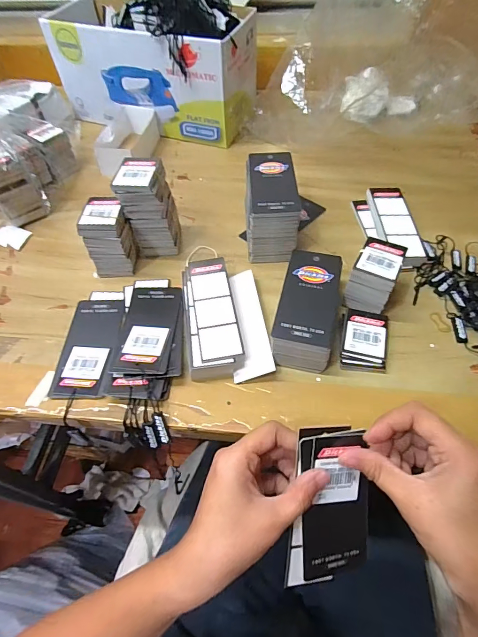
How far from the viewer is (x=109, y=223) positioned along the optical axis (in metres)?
0.361

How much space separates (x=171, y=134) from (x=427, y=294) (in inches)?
17.17

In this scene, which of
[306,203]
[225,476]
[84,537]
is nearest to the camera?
[225,476]

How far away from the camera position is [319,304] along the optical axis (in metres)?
0.331

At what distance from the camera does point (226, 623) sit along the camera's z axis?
351 millimetres

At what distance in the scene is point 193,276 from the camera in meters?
0.370

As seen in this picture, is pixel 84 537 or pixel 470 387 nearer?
pixel 470 387

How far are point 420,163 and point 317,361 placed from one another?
36.3cm

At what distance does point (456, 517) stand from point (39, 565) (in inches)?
37.02

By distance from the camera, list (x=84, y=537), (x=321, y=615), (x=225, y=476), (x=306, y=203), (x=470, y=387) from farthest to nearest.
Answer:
(x=84, y=537) → (x=306, y=203) → (x=321, y=615) → (x=470, y=387) → (x=225, y=476)

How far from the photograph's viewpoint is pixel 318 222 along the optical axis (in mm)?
450

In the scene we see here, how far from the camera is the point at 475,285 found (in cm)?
37.5

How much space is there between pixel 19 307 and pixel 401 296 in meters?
0.395

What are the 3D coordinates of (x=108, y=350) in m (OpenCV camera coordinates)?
(-0.121, 0.029, 0.343)

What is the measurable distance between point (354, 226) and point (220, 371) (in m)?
0.245

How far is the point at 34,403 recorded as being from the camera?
1.042 feet

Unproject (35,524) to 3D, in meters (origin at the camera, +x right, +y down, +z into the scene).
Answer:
(-0.609, 0.616, 1.110)

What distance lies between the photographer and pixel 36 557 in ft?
2.751

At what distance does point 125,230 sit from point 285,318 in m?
0.190

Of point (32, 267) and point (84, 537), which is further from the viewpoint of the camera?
point (84, 537)

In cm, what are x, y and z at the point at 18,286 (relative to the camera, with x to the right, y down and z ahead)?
(-23.9, -3.5, 40.2)

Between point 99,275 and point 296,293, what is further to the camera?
point 99,275

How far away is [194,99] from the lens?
505 mm
